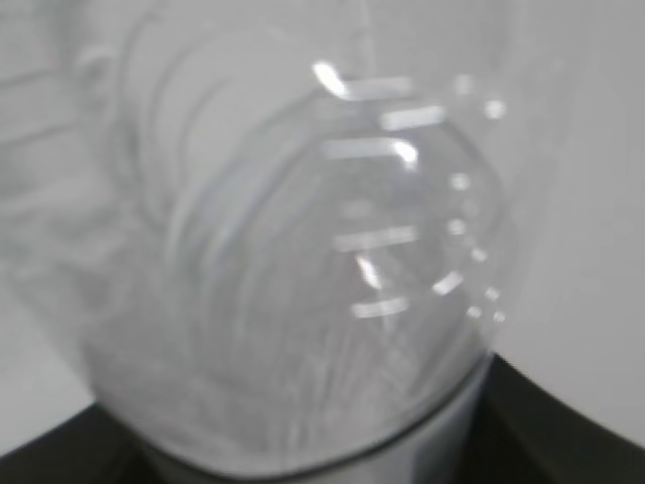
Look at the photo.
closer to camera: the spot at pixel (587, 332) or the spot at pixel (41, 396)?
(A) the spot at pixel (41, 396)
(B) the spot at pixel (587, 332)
B
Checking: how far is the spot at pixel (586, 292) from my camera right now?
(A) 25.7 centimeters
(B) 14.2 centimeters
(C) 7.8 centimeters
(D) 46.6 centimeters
A
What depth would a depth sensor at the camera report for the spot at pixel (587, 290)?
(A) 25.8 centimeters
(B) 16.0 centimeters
A
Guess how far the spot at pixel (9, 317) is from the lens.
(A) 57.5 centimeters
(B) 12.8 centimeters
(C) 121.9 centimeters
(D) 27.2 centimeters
D
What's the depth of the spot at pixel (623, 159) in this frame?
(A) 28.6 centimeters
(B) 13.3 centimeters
A
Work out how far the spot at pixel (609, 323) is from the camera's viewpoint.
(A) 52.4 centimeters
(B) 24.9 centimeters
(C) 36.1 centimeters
B
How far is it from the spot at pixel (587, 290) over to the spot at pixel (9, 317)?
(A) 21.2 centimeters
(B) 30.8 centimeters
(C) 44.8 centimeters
B
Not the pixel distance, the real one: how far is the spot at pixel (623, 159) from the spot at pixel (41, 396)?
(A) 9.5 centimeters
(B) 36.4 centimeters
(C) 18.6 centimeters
B
